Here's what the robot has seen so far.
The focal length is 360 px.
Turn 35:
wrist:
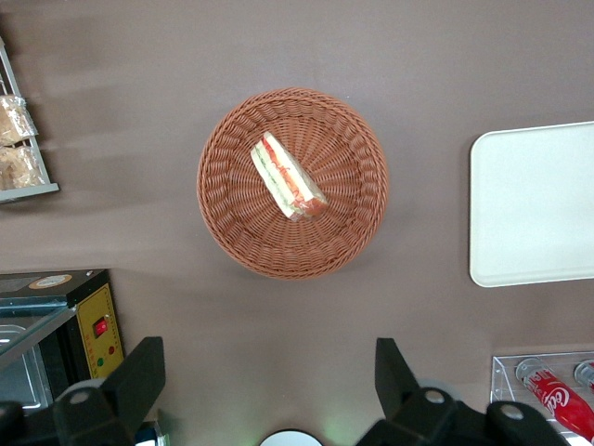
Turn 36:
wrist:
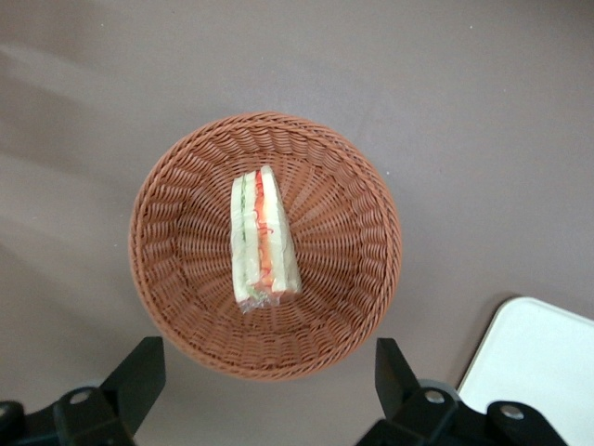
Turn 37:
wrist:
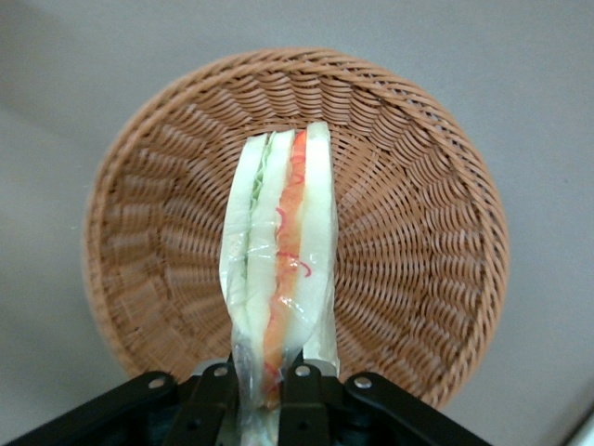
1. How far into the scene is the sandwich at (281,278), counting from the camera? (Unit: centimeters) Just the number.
14.6
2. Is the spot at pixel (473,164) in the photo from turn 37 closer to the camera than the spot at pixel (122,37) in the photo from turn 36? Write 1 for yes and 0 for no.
1
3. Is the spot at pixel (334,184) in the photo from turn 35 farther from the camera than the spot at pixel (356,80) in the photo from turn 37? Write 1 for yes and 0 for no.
1
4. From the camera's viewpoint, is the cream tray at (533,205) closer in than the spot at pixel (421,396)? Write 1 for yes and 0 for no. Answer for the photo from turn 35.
0
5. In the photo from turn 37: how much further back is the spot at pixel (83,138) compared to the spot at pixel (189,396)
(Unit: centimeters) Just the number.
18.4
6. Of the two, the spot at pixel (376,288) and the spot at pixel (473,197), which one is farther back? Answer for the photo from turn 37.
spot at pixel (376,288)
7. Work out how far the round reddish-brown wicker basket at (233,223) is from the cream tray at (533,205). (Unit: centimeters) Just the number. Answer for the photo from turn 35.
50.2
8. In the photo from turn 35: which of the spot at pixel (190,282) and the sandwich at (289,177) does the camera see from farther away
spot at pixel (190,282)
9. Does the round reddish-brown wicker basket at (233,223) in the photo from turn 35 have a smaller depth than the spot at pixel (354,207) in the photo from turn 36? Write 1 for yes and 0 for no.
0
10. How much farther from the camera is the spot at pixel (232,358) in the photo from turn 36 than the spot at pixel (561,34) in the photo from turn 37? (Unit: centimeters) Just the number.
15.5
